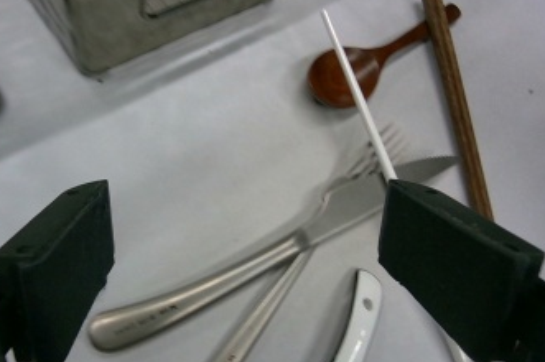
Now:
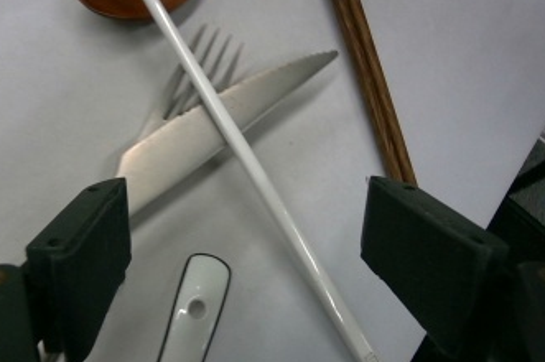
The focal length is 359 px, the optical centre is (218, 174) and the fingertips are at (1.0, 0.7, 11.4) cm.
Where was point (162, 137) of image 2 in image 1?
[352, 188]
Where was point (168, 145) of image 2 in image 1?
[355, 194]
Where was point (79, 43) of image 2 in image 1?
[293, 112]
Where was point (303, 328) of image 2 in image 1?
[423, 336]
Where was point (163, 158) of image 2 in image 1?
[349, 202]
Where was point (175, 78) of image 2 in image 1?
[359, 150]
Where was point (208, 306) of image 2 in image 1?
[374, 304]
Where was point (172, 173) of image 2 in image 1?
[355, 213]
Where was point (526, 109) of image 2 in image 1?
out of view
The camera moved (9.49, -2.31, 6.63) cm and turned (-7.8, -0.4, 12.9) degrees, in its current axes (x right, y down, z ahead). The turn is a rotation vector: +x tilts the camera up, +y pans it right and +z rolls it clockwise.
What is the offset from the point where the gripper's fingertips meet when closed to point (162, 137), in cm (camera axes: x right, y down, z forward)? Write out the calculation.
Same point in image 1: (352, 188)
Lens distortion: small
Corrected for the turn = (352, 188) rotated by (7.8, 0.4, -12.9) degrees = (350, 108)
Disparity in x = 350 - 162 = 188 px
Pixels from centre = 350 - 218 = 132 px
Depth = (focal length * move right - pixels from centre * move ahead) / disparity = (359 * 9.49 - 132 * 6.63) / 188 = (3406.91 - 875.16) / 188 = 2531.75 / 188 = 13.5 cm
Right of the camera = (x - centre x) * depth / focal length = (162 - 218) * 13.5 / 359 = -2.1 cm
Down from the camera = (y - centre y) * depth / focal length = (137 - 174) * 13.5 / 359 = -1.4 cm
Offset = (right, down, depth) - fingertips = (-2.1, -1.4, 13.5) - (1.0, 0.7, 11.4) = (-3.1, -2.1, 2.1) cm
If I closed now, would that point be between the fingertips? no
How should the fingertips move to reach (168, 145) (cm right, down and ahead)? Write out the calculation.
Same point in image 1: (355, 194)
Lens distortion: small
Corrected for the turn = (355, 194) rotated by (7.8, 0.4, -12.9) degrees = (354, 114)
Disparity in x = 354 - 168 = 186 px
Pixels from centre = 354 - 218 = 136 px
Depth = (focal length * move right - pixels from centre * move ahead) / disparity = (359 * 9.49 - 136 * 6.63) / 186 = (3406.91 - 901.68) / 186 = 2505.23 / 186 = 13.5 cm
Right of the camera = (x - centre x) * depth / focal length = (168 - 218) * 13.5 / 359 = -1.9 cm
Down from the camera = (y - centre y) * depth / focal length = (145 - 174) * 13.5 / 359 = -1.1 cm
Offset = (right, down, depth) - fingertips = (-1.9, -1.1, 13.5) - (1.0, 0.7, 11.4) = (-2.9, -1.8, 2.1) cm
If I closed now, would that point be between the fingertips? no
